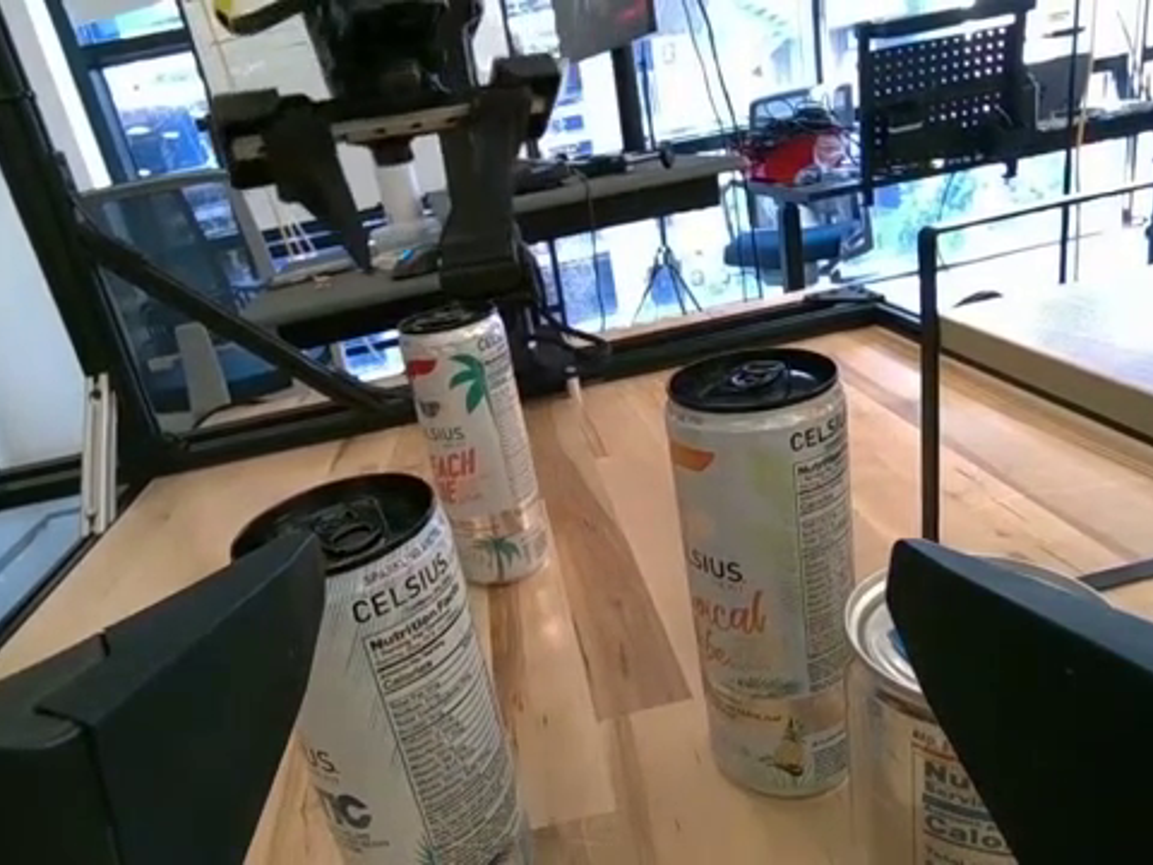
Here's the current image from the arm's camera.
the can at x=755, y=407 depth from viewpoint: 0.231 m
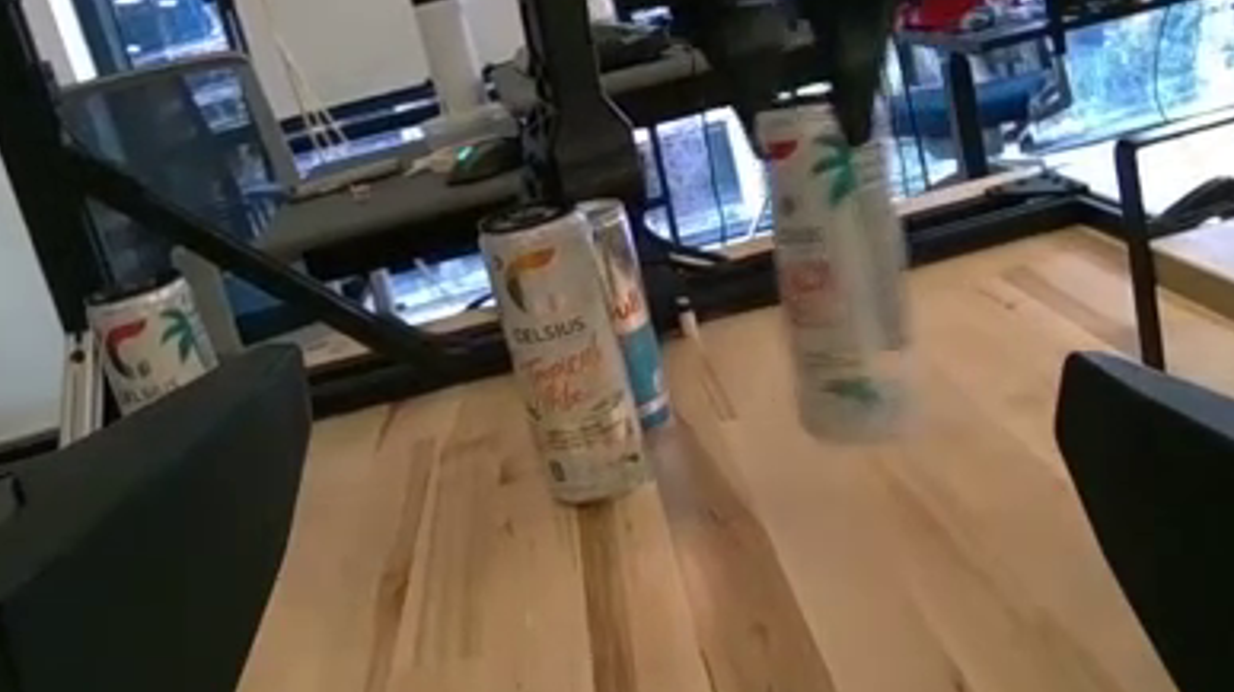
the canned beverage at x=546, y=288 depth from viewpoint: 0.520 m
